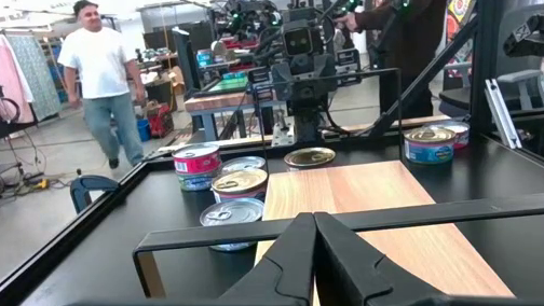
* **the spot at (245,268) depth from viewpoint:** 0.4 metres
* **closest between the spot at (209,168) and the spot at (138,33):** the spot at (209,168)
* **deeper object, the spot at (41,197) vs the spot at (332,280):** the spot at (41,197)
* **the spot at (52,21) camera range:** 3.9 metres
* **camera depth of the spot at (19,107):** 4.0 metres
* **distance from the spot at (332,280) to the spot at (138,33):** 4.5 metres
